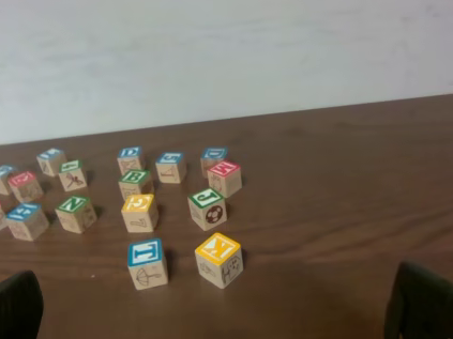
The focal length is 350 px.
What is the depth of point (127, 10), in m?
0.529
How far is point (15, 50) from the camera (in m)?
0.563
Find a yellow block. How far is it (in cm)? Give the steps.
Location: (219, 246)
Edges: (206, 258), (229, 238)
Size in the image = √((229 − 206)² + (258 − 238)²) = 30 px
Physical size ≈ 2.7 cm
Depth = focal length × physical size ÷ size in the image = 350 × 2.7 ÷ 30 = 31.5 cm
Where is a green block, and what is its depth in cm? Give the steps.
Location: (207, 197)
Edges: (193, 203), (218, 192)
Size in the image = √((218 − 193)² + (203 − 192)²) = 27 px
Physical size ≈ 2.9 cm
Depth = focal length × physical size ÷ size in the image = 350 × 2.9 ÷ 27 = 37.6 cm
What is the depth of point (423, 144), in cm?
46.2
